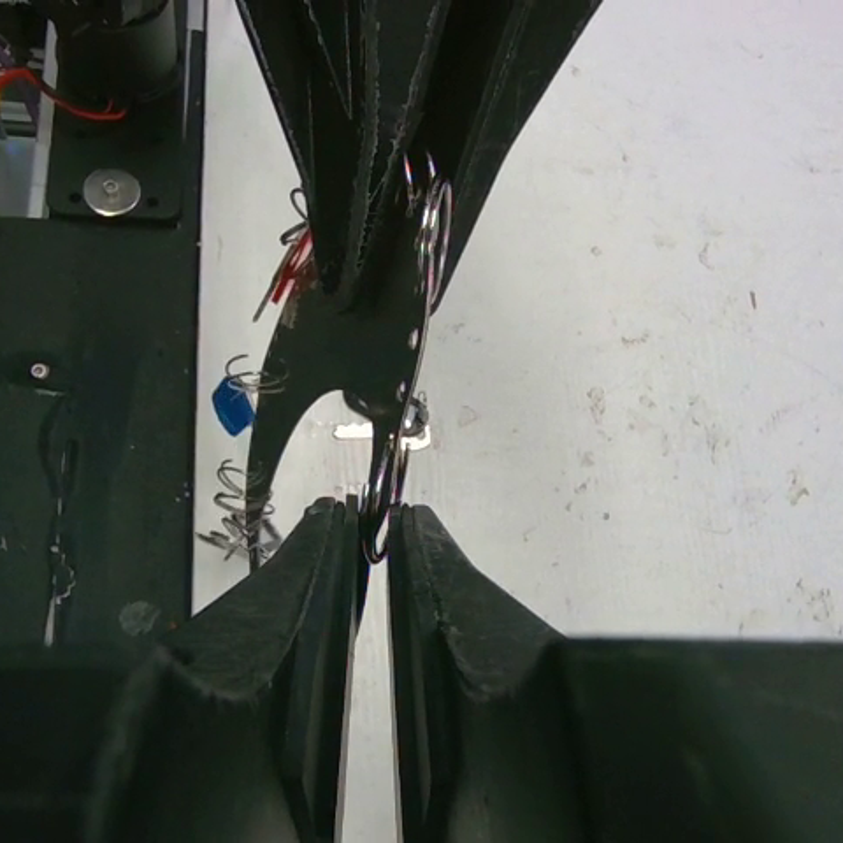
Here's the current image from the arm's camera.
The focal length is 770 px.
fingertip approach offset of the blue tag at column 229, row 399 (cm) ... 18
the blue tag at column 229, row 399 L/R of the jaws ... left
